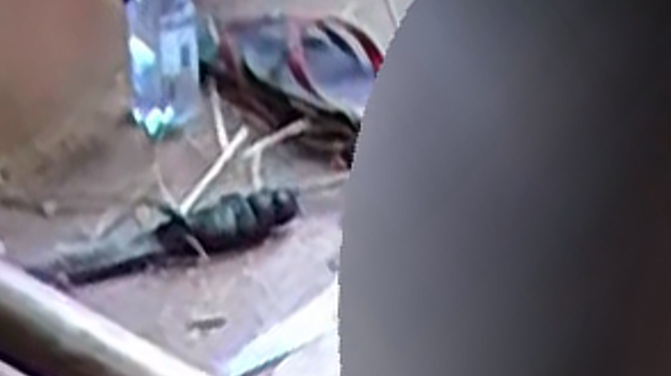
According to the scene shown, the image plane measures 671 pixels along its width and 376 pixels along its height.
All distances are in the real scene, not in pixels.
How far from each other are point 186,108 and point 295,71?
11.7cm

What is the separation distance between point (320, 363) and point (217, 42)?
0.450 meters

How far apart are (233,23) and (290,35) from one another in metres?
0.077

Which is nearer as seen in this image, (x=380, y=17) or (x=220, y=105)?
(x=220, y=105)

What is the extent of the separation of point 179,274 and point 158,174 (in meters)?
0.159

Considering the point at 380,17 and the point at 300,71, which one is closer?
the point at 300,71

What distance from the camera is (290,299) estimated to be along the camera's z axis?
52.98 inches

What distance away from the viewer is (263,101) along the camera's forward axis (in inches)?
62.22

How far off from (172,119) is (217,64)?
75 millimetres

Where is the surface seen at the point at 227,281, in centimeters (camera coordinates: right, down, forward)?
(-9.4, 8.1, 137.1)

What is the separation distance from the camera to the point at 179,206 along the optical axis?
1464mm

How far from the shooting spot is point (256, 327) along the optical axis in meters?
1.316

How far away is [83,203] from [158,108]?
0.179 m

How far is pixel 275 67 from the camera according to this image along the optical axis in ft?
5.333

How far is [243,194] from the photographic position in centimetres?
146.7

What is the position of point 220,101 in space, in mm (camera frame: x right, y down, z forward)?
(-116, -87, 1601)

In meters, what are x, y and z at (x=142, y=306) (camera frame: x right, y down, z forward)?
(-0.163, 0.100, 1.340)

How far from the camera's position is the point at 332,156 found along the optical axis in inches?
60.99

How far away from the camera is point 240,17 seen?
1.660 meters

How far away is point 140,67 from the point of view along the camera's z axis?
1.570 metres
